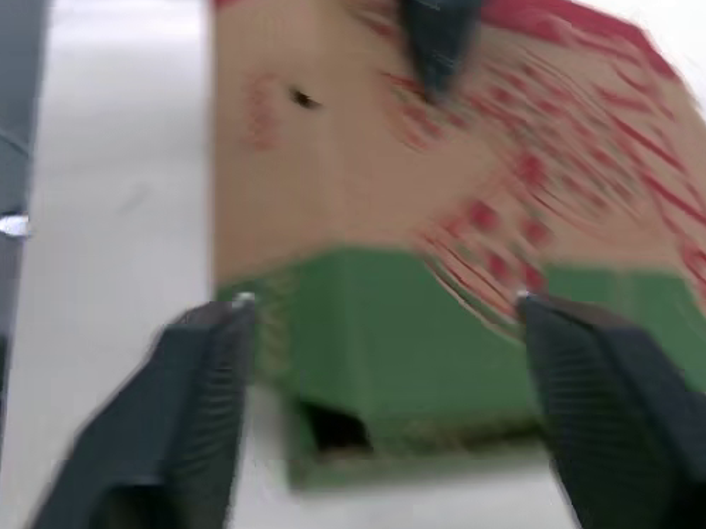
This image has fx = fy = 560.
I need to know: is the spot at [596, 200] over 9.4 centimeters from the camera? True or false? true
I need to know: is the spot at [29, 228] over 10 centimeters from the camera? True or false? true
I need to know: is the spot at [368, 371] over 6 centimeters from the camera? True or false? true
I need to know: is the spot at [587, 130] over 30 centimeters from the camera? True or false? false
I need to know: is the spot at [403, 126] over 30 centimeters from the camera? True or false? false
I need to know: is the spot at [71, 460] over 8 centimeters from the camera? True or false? false
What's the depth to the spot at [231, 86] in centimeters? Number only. 19.3
